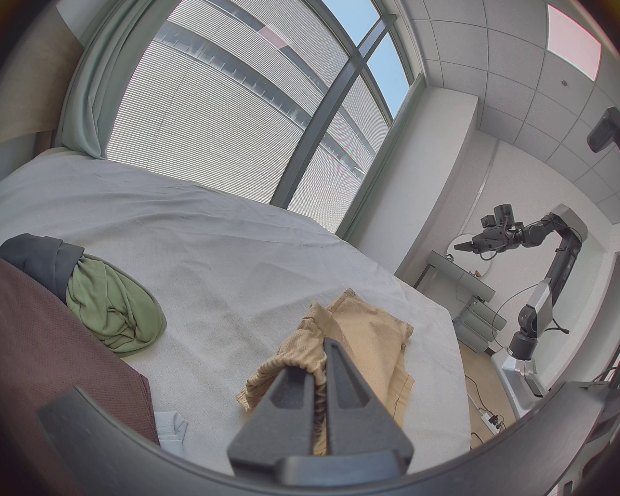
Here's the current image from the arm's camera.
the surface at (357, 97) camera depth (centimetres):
139
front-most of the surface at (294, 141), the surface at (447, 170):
surface at (294, 141)
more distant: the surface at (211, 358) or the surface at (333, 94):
surface at (333, 94)
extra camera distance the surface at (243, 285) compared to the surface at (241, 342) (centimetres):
11
